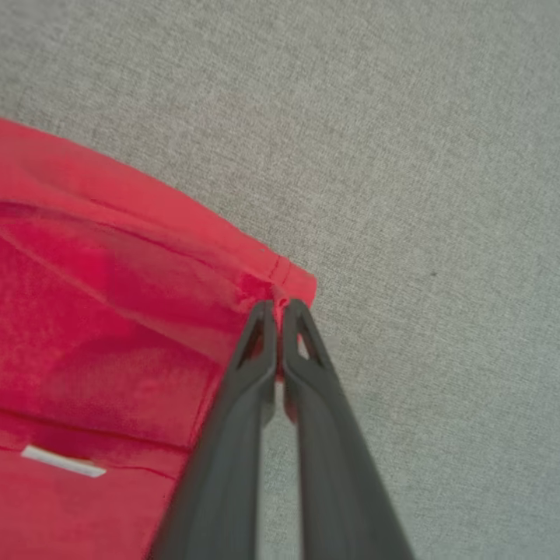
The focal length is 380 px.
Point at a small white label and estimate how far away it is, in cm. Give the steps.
Location: (75, 465)
Endpoints: (24, 450), (104, 473)
Size in pixels = √((104 − 24)² + (473 − 450)²) = 83 px
Physical size ≈ 3.1 cm
Distance from the camera = focal length × physical size / size in pixels = 380 × 3.1 / 83 = 14.2 cm
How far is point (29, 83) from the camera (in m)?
0.136
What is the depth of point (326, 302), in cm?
17.5
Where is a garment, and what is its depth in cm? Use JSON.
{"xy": [13, 294], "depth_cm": 13.9}
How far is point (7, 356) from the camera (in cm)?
14.1
